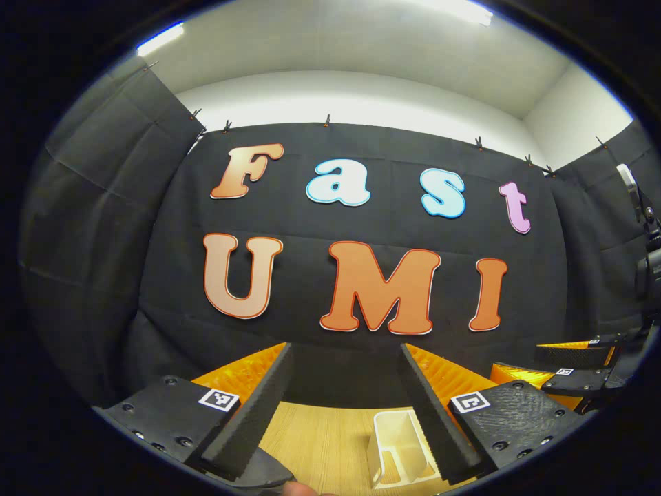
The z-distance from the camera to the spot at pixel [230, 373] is 9.3 cm.
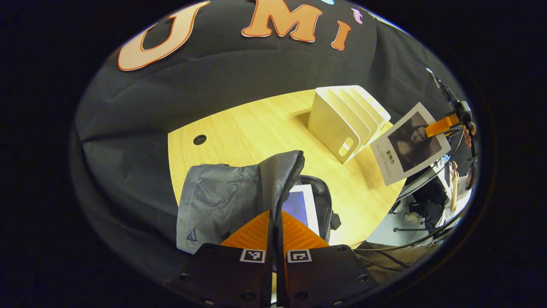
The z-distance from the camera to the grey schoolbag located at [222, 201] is 32.3 cm.
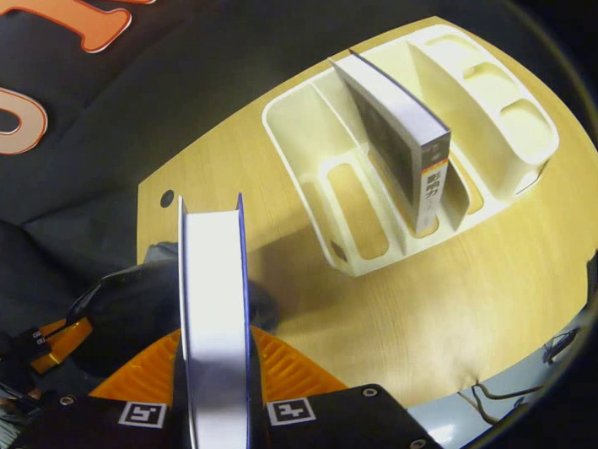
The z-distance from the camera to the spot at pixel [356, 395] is 7.5 cm.
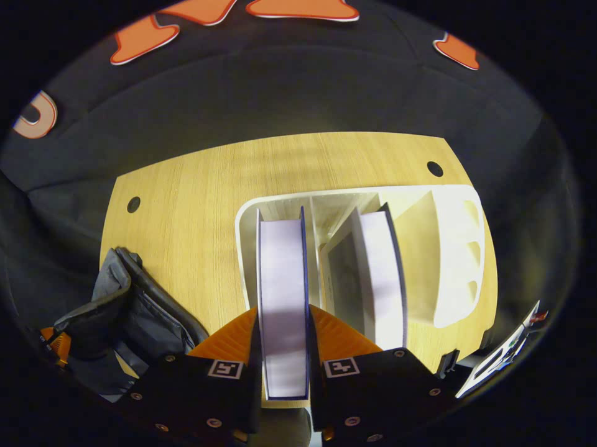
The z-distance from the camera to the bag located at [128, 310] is 29.7 cm.
